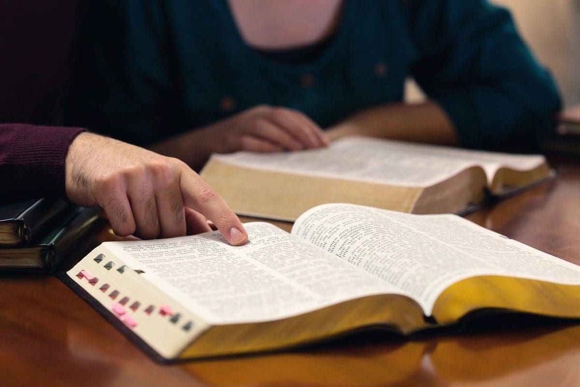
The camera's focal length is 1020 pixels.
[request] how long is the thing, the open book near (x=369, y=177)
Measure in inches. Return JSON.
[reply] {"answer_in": 12.6}
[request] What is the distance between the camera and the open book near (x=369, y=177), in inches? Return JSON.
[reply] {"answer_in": 36.6}
